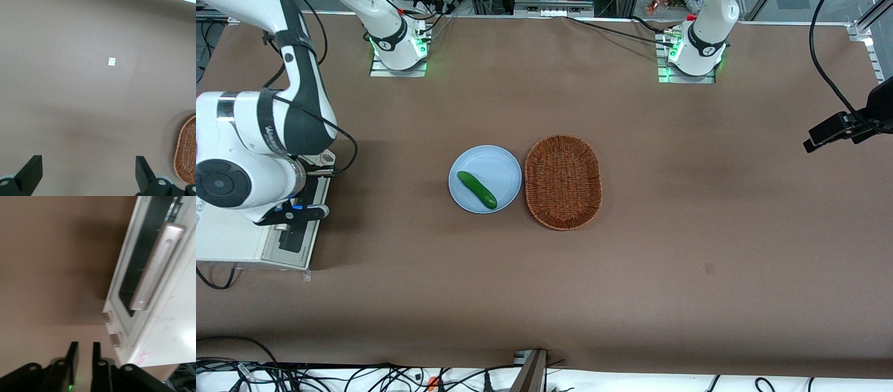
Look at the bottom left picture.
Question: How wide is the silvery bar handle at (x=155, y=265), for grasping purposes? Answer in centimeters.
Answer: 3cm.

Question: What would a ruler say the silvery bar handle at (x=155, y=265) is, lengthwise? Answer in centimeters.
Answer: 13cm.

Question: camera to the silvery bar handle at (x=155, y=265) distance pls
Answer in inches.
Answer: 8in.

